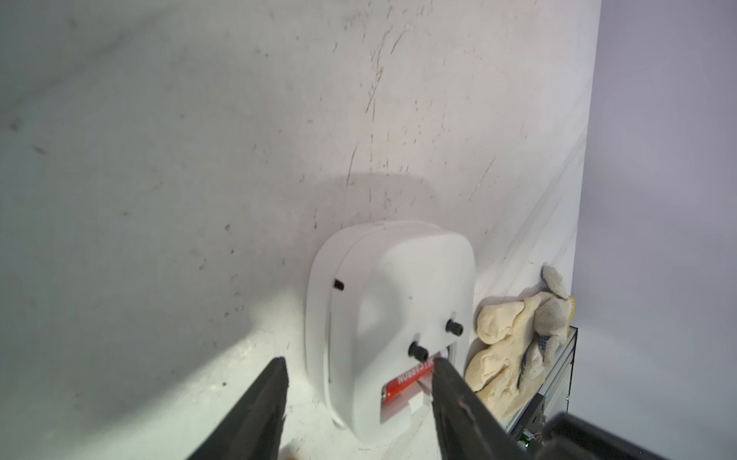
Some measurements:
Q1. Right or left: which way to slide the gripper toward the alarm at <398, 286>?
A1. right

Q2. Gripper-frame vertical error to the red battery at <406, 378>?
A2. down by 1.1 in

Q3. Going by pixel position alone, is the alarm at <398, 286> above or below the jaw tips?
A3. above

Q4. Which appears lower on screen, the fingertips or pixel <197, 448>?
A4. pixel <197, 448>

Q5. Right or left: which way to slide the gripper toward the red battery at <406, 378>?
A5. right

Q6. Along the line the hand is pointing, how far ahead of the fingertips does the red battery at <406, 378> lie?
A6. 0.6 in

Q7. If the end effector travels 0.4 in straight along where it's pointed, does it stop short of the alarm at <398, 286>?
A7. yes

